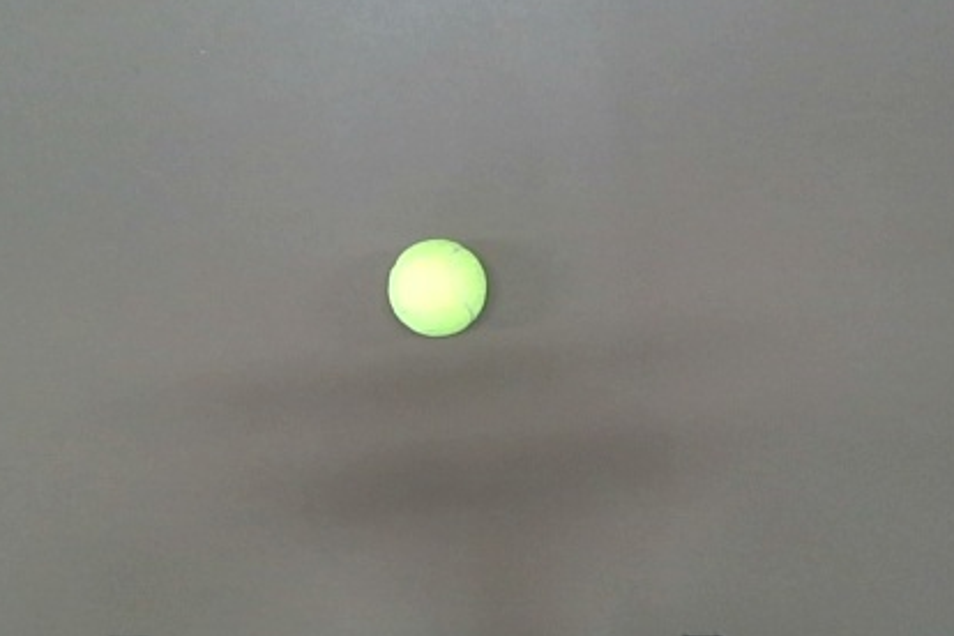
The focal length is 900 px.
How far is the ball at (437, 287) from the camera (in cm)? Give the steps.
Real size ≈ 6.9 cm
Edges: (431, 338), (444, 237)
Apparent size = sqrt((444 - 431)^2 + (338 - 237)^2) = 102 px
Depth = focal length * real size / apparent size = 900 * 6.9 / 102 = 60.9 cm
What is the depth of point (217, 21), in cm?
59.1
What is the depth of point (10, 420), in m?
0.647
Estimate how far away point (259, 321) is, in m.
0.634
